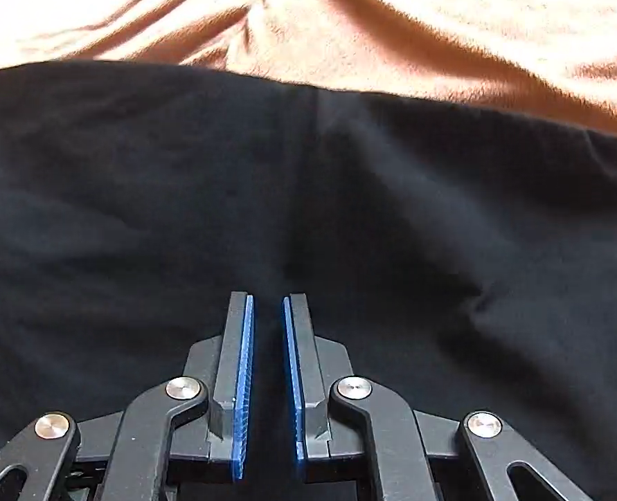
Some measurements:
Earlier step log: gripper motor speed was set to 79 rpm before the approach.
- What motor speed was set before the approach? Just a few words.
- 79 rpm
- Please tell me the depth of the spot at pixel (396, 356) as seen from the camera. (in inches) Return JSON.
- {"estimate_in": 5.7}
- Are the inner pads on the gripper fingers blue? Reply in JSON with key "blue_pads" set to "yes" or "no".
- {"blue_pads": "yes"}
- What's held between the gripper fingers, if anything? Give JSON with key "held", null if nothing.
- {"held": null}
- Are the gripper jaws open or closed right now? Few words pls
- Partly open, with a gap
